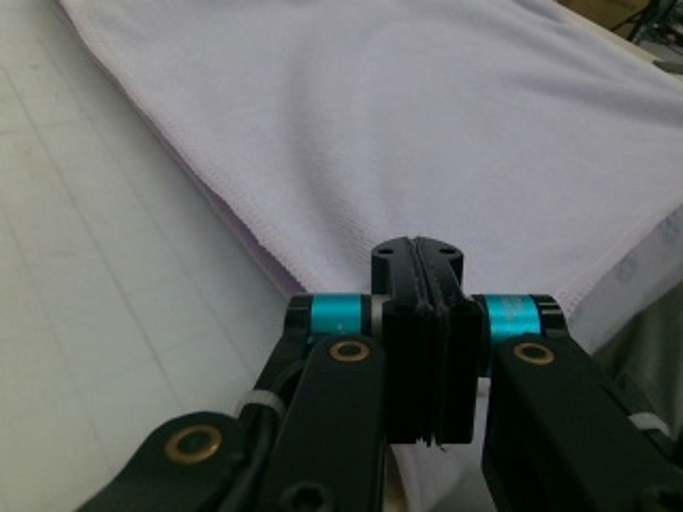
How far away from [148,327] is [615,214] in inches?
7.54

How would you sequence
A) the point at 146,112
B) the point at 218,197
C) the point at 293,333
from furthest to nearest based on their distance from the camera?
the point at 146,112, the point at 218,197, the point at 293,333

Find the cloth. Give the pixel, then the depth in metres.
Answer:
[427,118], 0.224 metres

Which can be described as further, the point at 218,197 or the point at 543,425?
the point at 218,197

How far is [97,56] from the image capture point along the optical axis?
0.690 ft

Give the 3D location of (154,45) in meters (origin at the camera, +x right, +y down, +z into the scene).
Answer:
(-0.091, -0.103, 0.231)

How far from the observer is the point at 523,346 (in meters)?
0.072

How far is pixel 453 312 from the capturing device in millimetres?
79

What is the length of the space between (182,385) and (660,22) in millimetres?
3152

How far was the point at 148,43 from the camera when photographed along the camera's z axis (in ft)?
0.758

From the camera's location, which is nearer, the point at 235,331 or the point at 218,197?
the point at 235,331

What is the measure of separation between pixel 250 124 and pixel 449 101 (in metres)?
0.105

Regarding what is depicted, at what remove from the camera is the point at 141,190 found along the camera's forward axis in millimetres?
178

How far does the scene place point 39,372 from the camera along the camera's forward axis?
0.414 feet

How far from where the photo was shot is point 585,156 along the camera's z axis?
0.744 feet

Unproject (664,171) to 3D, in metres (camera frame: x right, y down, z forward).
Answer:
(0.167, -0.044, 0.229)

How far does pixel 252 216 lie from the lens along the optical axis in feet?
0.527
